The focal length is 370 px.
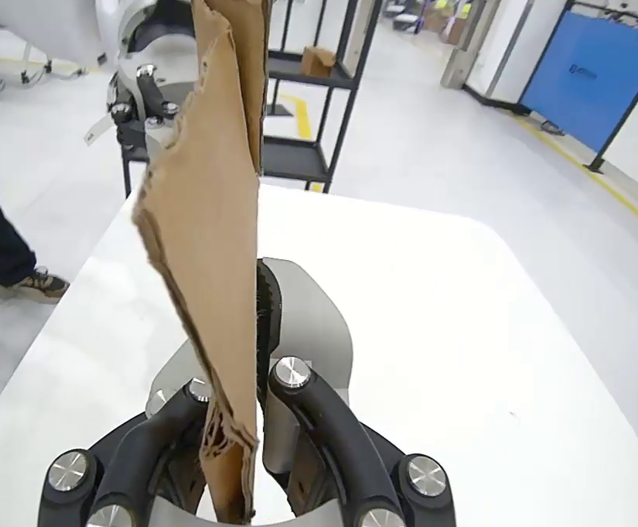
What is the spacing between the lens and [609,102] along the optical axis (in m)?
3.39

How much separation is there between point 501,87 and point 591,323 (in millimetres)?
3400

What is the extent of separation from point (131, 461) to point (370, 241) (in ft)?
1.64

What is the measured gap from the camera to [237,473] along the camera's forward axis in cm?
7.3

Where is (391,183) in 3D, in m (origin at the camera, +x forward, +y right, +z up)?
(2.364, 0.384, 0.464)

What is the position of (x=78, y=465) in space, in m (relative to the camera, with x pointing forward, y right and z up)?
(0.065, -0.049, -0.041)

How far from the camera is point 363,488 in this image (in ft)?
0.22

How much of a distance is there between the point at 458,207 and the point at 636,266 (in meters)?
1.04

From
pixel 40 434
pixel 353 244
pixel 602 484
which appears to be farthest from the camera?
pixel 353 244

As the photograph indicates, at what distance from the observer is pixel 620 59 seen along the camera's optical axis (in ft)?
10.84

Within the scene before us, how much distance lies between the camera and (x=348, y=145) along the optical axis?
105.28 inches

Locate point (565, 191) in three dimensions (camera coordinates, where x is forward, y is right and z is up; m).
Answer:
(2.882, 1.707, 0.494)

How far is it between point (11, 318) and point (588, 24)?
4.85 m

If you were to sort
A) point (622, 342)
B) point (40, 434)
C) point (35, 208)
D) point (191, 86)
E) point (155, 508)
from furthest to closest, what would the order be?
point (622, 342), point (35, 208), point (40, 434), point (191, 86), point (155, 508)

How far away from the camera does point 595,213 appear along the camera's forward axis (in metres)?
2.69

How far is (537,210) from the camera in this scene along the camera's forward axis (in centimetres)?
252.7

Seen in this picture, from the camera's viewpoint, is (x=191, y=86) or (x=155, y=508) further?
(x=191, y=86)

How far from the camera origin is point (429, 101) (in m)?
3.97

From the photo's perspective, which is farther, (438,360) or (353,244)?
(353,244)

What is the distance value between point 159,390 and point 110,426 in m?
0.24

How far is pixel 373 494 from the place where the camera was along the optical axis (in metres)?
0.07

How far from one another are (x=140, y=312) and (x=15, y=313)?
3.265ft
